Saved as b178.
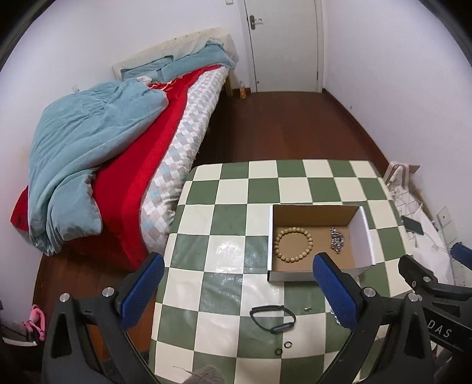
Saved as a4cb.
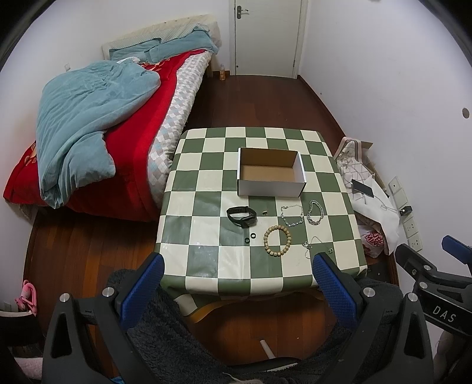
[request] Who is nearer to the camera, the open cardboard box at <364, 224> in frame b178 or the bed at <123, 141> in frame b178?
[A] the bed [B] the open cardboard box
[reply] B
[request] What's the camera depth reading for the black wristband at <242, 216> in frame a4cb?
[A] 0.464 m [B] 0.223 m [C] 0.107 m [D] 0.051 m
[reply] A
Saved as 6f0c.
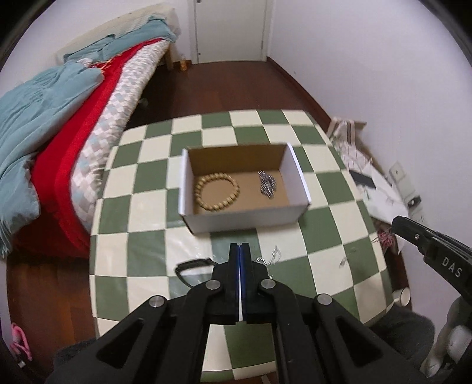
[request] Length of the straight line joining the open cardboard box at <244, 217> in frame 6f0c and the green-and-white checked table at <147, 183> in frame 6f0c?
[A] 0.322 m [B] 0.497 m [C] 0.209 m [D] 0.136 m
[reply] C
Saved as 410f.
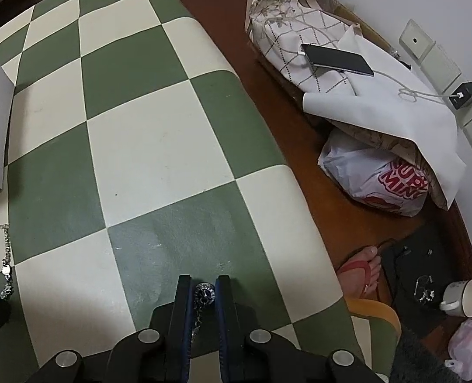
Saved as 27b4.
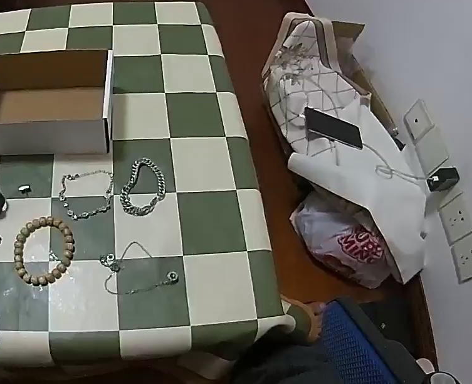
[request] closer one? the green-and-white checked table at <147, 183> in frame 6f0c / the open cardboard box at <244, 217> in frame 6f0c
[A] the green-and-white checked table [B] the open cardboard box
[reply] B
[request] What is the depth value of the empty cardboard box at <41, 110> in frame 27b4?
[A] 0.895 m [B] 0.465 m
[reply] B
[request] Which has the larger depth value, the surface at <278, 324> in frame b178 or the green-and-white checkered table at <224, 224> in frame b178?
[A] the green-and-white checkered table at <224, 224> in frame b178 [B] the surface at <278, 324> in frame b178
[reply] A
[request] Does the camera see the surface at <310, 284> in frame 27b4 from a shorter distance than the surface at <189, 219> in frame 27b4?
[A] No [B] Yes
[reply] A
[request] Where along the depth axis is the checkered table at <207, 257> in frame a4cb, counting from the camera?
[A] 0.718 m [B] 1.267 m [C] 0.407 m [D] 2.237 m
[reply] C
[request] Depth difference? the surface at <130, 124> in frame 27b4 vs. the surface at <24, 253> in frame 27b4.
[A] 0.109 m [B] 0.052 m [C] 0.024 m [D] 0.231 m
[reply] A
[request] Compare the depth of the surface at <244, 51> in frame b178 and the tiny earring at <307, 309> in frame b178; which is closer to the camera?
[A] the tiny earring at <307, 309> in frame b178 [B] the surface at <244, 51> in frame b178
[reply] A
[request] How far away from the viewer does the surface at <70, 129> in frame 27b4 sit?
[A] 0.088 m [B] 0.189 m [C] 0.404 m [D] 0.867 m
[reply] C
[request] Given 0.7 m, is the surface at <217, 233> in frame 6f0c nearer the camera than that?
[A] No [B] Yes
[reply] B
